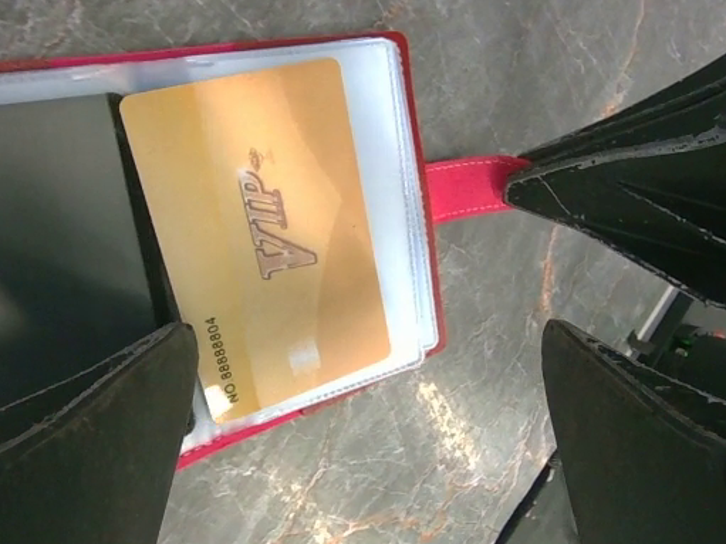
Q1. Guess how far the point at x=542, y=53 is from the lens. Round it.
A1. Its depth is about 10 inches.

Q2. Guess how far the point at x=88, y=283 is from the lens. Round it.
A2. Its depth is about 5 inches.

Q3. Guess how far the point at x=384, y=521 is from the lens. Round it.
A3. Its depth is about 9 inches.

